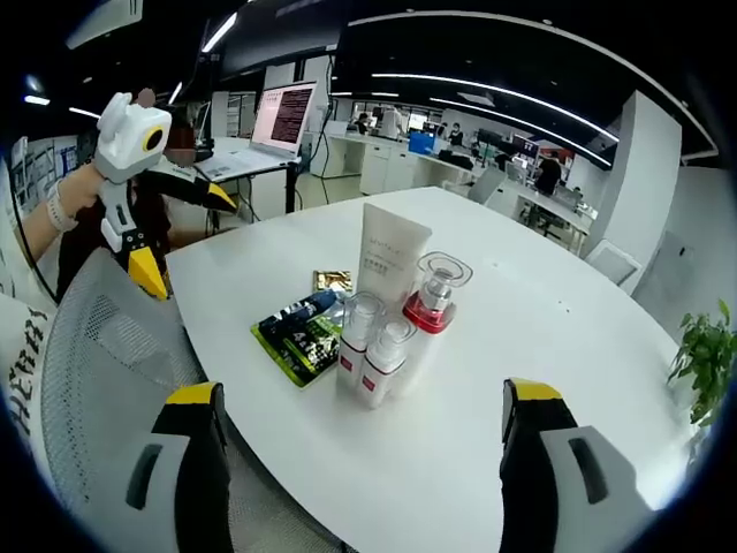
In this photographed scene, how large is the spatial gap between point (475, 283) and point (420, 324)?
333 millimetres

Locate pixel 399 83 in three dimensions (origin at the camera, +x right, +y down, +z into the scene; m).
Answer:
(0.736, -4.237, 4.061)

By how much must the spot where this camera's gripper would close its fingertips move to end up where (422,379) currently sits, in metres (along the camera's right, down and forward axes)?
(0.058, 0.070, 0.145)

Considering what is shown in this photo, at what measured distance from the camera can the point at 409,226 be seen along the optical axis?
0.573 ft

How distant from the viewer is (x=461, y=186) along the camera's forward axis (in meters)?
2.225

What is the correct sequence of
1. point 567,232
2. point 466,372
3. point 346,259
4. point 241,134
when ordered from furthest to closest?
point 241,134 > point 567,232 > point 346,259 > point 466,372

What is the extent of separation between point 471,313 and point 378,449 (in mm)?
274

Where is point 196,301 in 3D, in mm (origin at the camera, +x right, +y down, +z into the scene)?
(-266, 38, 316)

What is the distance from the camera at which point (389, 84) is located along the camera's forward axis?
4126 mm

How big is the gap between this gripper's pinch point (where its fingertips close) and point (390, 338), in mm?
50

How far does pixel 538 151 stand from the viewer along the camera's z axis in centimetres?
332.8

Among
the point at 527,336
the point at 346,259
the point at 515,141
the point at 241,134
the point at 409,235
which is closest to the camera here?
the point at 409,235

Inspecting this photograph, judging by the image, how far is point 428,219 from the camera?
720 mm

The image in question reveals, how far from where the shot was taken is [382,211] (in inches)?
7.24

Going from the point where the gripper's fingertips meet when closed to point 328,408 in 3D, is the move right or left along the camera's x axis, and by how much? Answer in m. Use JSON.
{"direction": "left", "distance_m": 0.050}

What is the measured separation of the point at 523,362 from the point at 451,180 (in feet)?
8.967

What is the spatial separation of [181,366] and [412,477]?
294 mm

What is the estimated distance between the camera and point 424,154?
2.377 meters

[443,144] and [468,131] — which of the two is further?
[468,131]

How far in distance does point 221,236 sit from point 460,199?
3.183 feet

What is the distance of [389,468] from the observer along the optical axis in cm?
18.0

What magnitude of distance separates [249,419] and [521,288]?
1.843 ft

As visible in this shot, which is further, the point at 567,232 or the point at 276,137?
the point at 567,232

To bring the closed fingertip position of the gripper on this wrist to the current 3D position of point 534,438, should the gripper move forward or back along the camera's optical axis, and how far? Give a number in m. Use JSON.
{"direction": "back", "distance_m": 0.075}

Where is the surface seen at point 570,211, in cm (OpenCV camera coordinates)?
(275.4, -88.0, 231.5)

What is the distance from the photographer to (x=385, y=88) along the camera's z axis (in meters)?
4.205

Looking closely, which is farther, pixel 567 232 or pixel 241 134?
pixel 241 134
